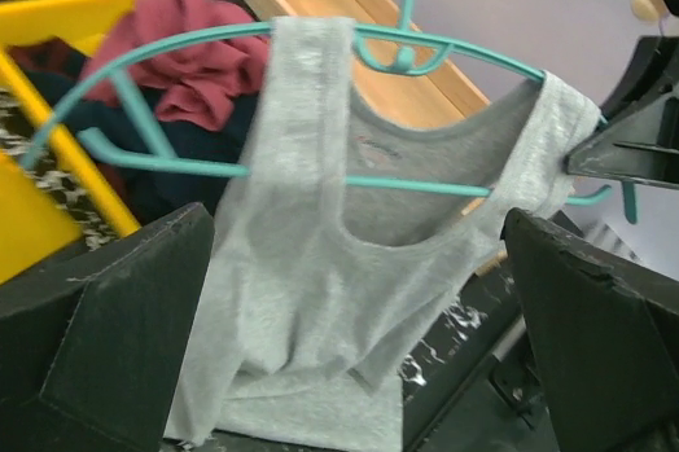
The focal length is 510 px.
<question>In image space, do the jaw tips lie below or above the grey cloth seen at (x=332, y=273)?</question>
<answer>above</answer>
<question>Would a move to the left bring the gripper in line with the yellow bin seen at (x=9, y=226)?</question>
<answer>yes</answer>
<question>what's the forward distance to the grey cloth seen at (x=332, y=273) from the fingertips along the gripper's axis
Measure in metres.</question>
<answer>0.081</answer>
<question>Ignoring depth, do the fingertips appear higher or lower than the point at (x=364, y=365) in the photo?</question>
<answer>higher</answer>
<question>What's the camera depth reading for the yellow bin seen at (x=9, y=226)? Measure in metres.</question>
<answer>0.453</answer>
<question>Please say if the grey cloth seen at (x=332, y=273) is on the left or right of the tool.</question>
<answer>left</answer>
